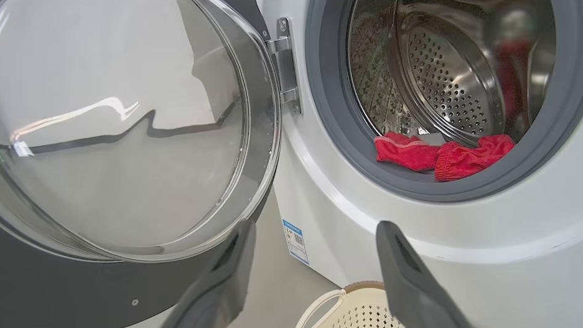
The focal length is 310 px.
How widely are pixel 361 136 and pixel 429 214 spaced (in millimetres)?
155

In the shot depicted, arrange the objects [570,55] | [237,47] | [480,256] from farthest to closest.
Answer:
[237,47], [480,256], [570,55]

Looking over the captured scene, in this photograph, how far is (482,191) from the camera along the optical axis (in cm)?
32.4

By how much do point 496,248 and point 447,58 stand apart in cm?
43.2

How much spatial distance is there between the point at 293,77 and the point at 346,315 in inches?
15.14

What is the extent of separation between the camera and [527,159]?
0.277 metres

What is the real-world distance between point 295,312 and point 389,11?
0.639 m

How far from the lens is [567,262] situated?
26.9 centimetres

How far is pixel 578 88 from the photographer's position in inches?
9.01

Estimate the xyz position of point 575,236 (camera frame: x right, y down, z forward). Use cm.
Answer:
(25.9, 6.6, 25.8)

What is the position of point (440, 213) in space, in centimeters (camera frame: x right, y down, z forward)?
(19.0, 6.4, 38.0)

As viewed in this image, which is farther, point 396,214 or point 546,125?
point 396,214

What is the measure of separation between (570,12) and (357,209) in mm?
348

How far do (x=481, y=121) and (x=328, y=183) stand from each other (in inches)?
14.56

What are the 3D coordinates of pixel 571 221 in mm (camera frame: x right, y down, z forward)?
(262, 54, 265)

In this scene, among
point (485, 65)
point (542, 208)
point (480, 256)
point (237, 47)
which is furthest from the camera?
point (485, 65)

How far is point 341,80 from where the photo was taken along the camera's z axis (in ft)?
1.573

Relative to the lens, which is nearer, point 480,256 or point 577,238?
point 577,238

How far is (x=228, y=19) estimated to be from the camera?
398 millimetres

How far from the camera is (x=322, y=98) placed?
45.6 cm

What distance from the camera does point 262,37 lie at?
0.436 metres

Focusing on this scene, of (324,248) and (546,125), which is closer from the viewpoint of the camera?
(546,125)

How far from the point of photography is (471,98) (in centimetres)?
62.0
